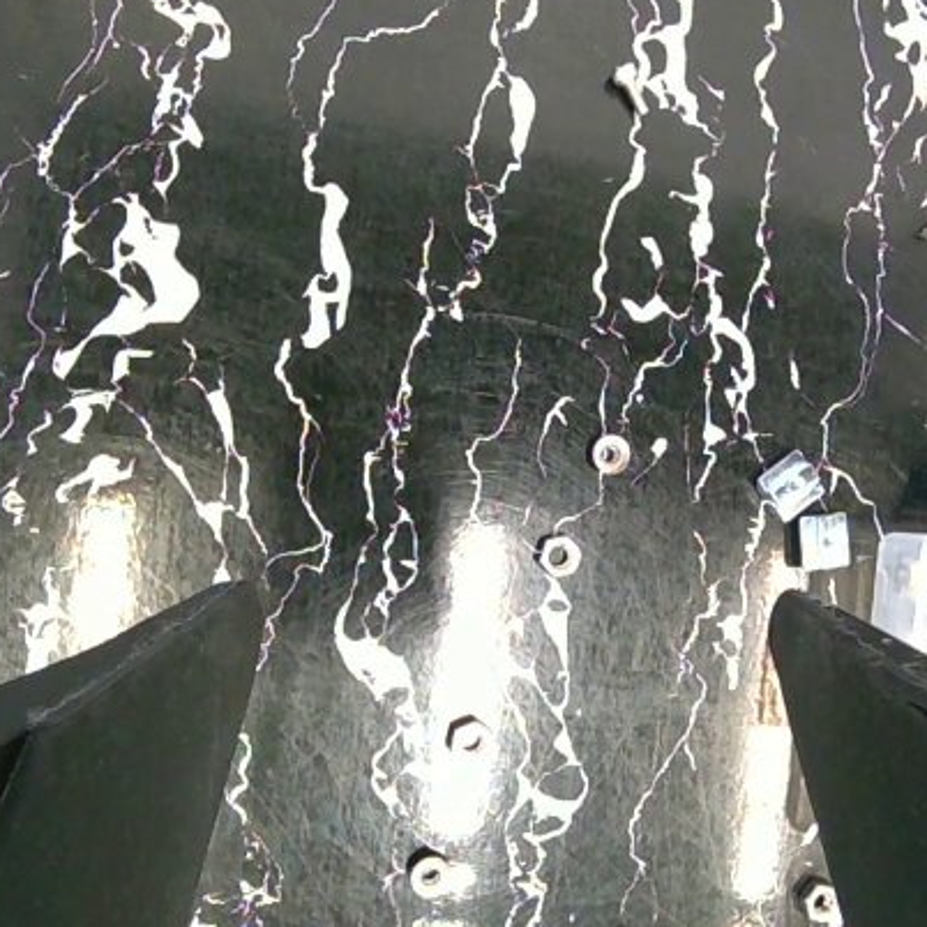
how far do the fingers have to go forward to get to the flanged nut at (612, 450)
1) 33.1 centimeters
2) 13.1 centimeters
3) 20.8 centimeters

2) 13.1 centimeters

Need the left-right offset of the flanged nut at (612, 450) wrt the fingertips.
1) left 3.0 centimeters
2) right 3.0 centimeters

2) right 3.0 centimeters

